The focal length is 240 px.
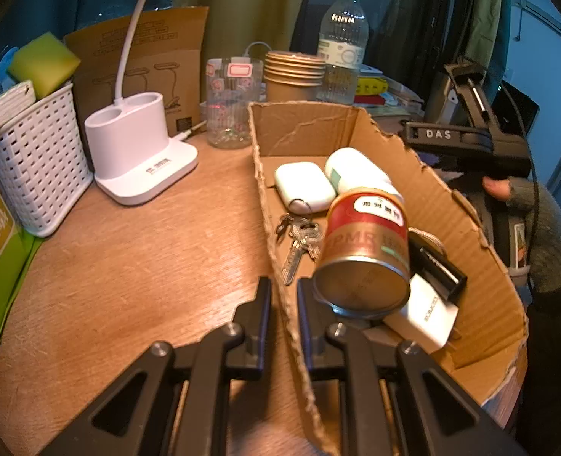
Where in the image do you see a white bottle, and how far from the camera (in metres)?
(355, 167), 0.174 metres

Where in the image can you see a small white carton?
(424, 316)

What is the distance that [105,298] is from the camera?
0.12m

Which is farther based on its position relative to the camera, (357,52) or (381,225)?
(357,52)

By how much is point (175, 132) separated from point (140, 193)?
127mm

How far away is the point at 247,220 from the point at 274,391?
0.418 ft

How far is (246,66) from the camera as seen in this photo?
0.19 m

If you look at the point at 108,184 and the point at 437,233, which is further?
the point at 108,184

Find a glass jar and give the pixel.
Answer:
(231, 103)

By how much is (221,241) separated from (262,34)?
369 mm

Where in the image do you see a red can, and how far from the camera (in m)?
(363, 251), 0.101 m

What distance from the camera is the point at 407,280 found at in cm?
9.8

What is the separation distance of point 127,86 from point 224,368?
28.0cm

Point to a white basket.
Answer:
(35, 171)

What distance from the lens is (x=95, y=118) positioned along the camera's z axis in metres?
0.15

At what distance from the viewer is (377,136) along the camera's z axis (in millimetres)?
200

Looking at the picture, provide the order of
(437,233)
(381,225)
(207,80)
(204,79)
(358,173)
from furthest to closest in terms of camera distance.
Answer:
(204,79) > (207,80) > (358,173) > (437,233) > (381,225)

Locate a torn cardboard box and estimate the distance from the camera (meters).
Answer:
[313,133], 0.237 meters

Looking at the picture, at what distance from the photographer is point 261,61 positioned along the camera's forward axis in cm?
22.2

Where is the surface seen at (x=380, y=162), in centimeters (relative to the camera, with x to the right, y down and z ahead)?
(9.4, -6.2, 20.1)

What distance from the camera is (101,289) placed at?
12.3cm

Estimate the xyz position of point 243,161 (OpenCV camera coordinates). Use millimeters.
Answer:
(-40, -72, 244)

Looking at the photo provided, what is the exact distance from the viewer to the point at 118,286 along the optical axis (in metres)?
0.13
